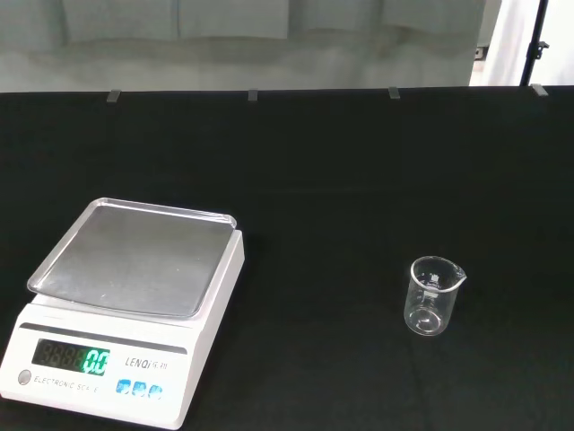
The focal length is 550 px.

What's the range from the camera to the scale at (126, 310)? 55.0 cm
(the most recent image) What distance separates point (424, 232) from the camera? 75.2 cm
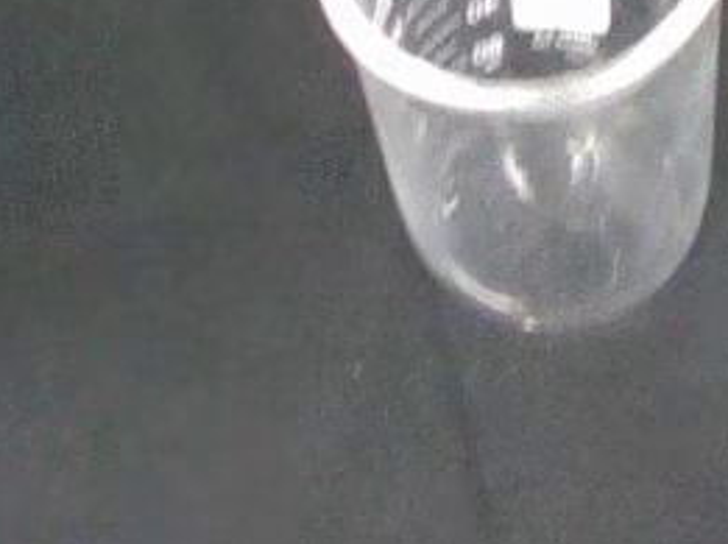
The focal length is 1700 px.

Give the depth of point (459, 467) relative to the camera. 26.5 cm
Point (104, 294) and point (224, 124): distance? 3.6 cm
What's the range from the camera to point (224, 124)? 29.8 cm
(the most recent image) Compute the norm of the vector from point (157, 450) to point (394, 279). 4.6 cm
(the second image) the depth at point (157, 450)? 27.4 cm
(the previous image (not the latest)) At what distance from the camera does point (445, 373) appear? 57.9 cm
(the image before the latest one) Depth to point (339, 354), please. 59.5 cm
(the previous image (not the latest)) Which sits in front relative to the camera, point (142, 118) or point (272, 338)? point (272, 338)
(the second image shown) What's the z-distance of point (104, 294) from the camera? 28.7 cm
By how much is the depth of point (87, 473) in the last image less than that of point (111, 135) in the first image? 65.9 cm
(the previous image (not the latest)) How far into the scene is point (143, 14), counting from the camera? 105.5 cm
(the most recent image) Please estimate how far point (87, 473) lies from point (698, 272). 10.2 cm
